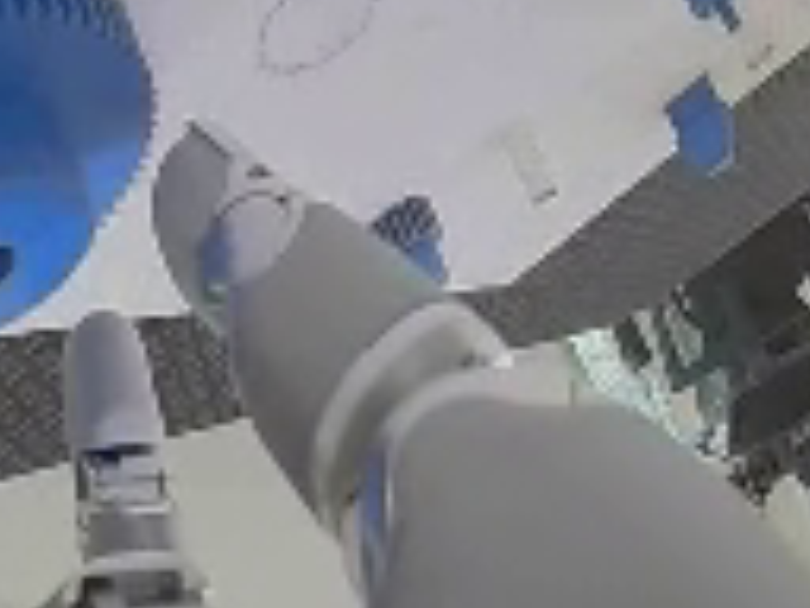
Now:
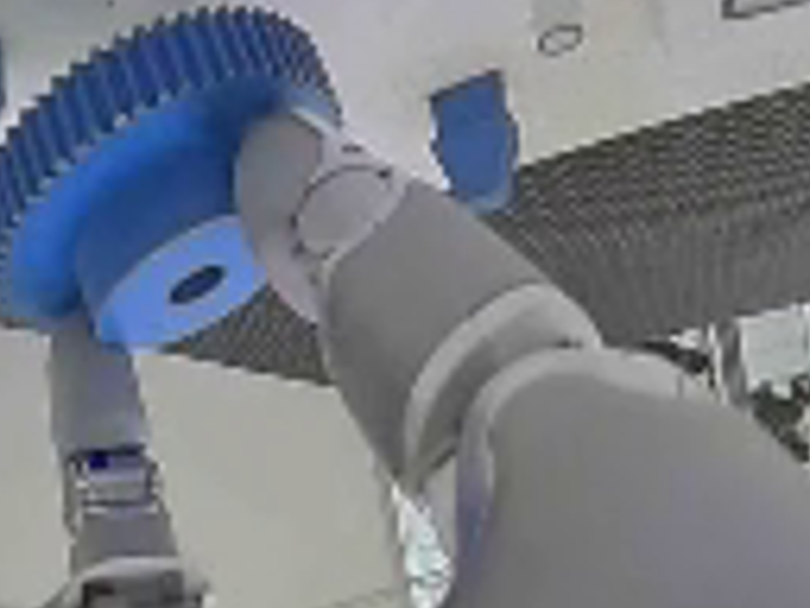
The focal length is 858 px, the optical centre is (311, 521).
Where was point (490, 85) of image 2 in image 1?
[706, 73]
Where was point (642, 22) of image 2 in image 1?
out of view
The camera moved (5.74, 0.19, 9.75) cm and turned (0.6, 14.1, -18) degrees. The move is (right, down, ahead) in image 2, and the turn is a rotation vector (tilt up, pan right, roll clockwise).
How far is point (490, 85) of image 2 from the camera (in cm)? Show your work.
Match in image 1: (706, 73)
Lens distortion: too large to triangulate
Depth by eye ≈ 20.0 cm
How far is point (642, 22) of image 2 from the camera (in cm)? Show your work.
Match in image 1: out of view, so can't triangulate
Depth by eye ≈ 18.2 cm
